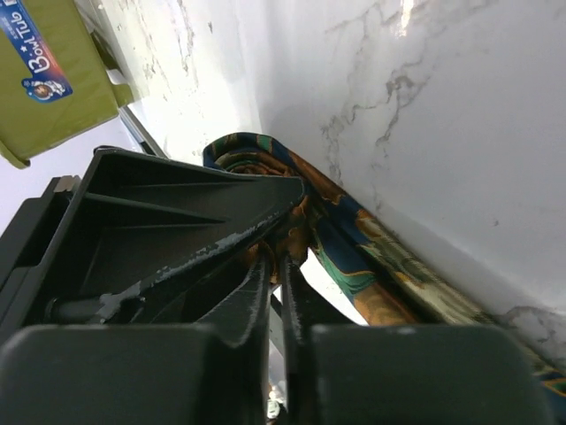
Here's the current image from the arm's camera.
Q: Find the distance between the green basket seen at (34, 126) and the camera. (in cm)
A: 40.9 centimeters
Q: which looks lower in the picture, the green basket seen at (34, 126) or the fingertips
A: the fingertips
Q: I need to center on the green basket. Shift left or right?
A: left
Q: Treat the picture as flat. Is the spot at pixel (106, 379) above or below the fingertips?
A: below
